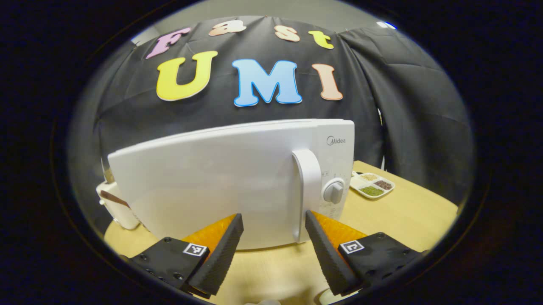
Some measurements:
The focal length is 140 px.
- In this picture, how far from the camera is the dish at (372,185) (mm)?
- 372 mm
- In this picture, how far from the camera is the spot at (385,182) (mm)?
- 364 mm
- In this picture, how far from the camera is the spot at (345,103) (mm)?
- 705 mm
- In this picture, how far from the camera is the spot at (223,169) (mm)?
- 150 mm
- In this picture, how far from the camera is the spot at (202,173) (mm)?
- 147 mm
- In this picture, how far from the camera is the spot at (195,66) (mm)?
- 466 mm
